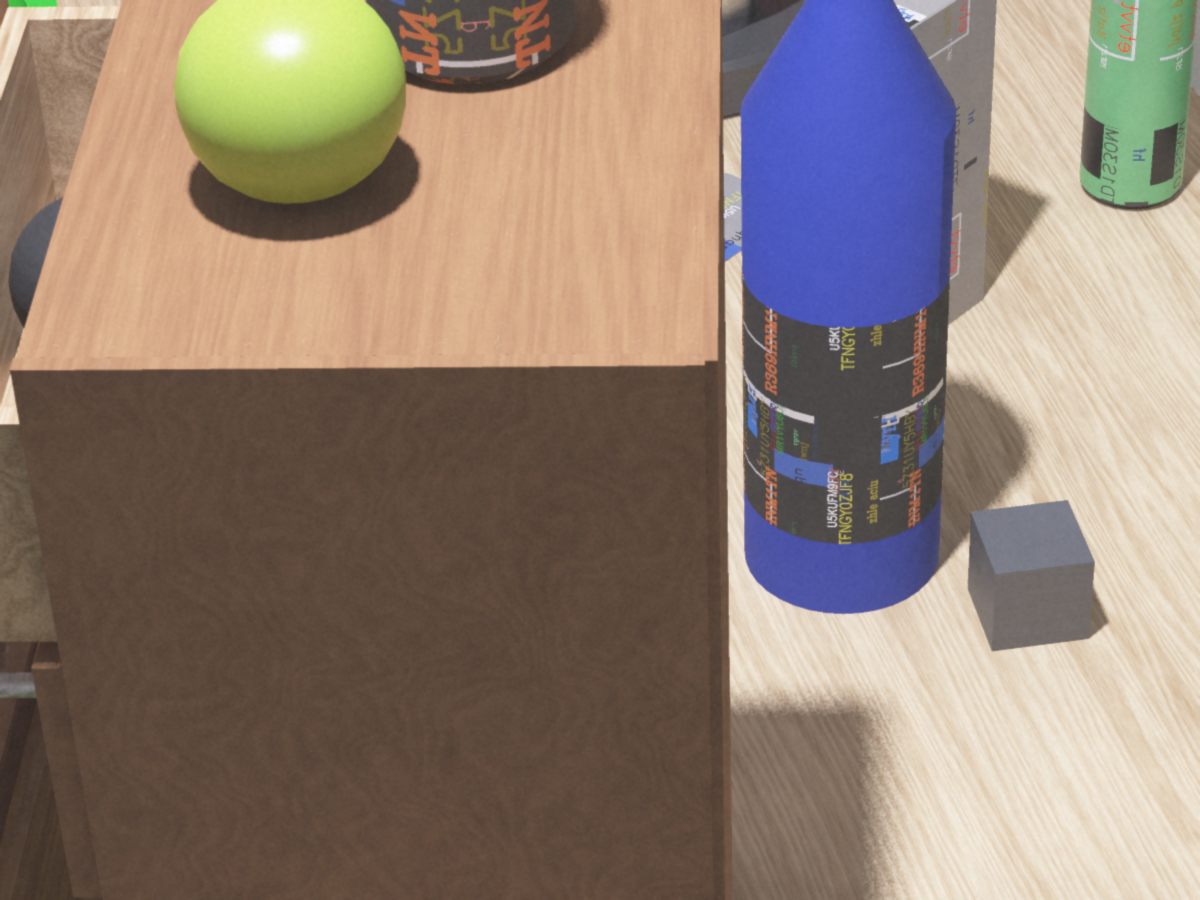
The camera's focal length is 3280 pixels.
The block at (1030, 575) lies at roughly 1.4 meters from the camera.
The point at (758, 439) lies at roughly 1.4 meters from the camera.
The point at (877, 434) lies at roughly 1.4 meters from the camera.
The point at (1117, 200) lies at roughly 1.7 meters from the camera.
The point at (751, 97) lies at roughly 1.3 meters from the camera.
